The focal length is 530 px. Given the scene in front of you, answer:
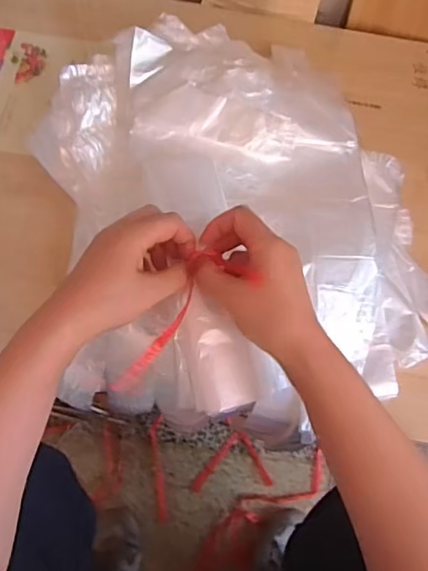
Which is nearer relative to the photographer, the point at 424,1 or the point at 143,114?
the point at 143,114

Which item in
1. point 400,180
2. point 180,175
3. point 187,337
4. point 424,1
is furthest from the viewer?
point 424,1

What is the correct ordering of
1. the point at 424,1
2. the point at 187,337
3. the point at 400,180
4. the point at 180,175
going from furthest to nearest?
the point at 424,1, the point at 400,180, the point at 180,175, the point at 187,337

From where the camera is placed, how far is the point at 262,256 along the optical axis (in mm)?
397

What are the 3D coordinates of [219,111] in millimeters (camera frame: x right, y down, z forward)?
(7, -180, 532)

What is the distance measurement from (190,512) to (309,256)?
1.727 feet

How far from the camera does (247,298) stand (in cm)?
39.5

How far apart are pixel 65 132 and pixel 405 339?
403mm

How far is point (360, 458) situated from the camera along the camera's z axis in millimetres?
380

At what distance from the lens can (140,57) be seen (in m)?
0.524

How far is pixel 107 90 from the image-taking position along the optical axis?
0.545m

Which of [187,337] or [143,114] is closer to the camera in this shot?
[187,337]

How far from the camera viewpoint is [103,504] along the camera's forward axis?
84.0 cm

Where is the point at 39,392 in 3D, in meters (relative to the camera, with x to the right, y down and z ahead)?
(-0.116, 0.069, 0.369)

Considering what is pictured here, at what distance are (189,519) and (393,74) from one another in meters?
0.707

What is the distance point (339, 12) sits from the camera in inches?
27.55

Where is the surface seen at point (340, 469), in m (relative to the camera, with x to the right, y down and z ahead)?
(0.090, 0.128, 0.388)

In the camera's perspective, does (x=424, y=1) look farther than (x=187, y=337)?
Yes

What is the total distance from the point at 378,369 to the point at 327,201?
0.563 ft

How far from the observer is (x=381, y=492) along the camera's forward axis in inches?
14.67

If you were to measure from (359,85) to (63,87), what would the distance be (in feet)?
1.199

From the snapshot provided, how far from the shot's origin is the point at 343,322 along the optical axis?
1.642ft

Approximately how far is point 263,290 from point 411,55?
0.479 m
